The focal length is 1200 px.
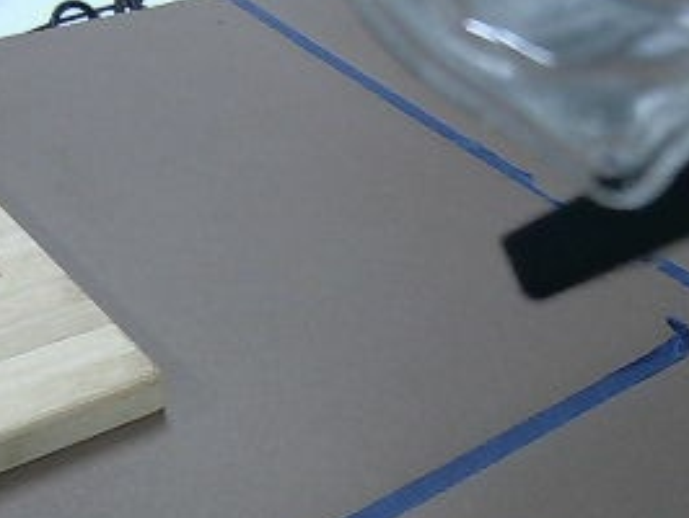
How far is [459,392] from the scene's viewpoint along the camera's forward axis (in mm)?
459

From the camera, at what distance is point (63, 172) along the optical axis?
1.885 feet

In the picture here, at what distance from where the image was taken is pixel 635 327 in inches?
19.83

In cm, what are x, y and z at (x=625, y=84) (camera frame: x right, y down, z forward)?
(2.5, -1.6, 10.9)

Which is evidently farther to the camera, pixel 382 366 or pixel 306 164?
pixel 306 164

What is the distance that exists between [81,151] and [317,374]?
198 millimetres

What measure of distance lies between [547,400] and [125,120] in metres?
0.276

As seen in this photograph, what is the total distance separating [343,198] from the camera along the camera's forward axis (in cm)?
57.4

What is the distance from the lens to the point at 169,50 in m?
0.694

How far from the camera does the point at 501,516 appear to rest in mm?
404

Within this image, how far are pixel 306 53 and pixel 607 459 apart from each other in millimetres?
353

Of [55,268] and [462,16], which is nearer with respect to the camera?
[462,16]

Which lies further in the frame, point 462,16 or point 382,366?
point 382,366

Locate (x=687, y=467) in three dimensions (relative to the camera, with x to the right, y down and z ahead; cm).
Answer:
(12.6, 7.6, 43.0)

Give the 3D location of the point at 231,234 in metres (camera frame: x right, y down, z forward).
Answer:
(-0.050, -0.010, 0.541)

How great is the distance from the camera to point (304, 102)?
0.652 m

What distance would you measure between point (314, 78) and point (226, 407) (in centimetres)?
28.2

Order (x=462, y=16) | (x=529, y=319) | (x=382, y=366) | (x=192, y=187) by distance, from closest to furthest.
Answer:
(x=462, y=16) → (x=382, y=366) → (x=529, y=319) → (x=192, y=187)

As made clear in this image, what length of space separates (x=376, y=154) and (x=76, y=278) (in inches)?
6.98

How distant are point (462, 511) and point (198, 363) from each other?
0.121 m

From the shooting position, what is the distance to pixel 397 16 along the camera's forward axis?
0.351 ft

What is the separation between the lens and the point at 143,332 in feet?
1.564

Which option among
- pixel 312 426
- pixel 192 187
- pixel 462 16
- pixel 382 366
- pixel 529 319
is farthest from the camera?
pixel 192 187
